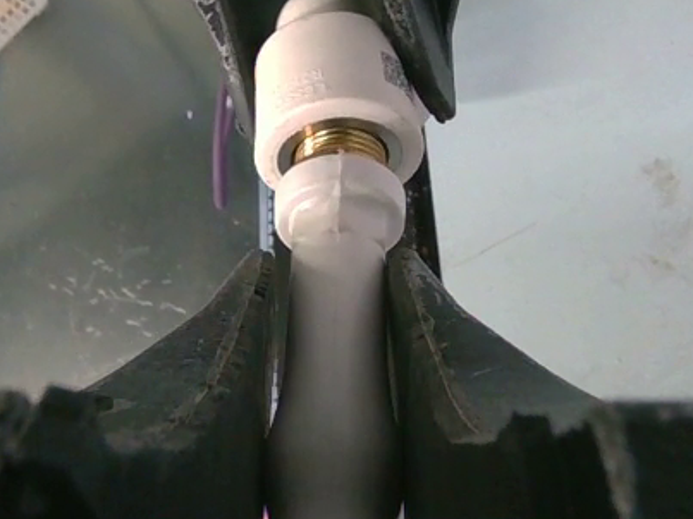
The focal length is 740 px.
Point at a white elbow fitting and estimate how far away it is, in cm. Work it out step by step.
Pixel: (327, 66)
Edge pixels: (257, 86), (410, 86)
Size in the image = 410 - 257 = 153 px
True size ≈ 3.4 cm
Distance from the camera = focal length * true size / size in the image = 740 * 3.4 / 153 = 16.4 cm
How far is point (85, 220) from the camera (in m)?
0.681
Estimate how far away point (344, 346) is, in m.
0.121
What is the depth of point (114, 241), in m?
0.660
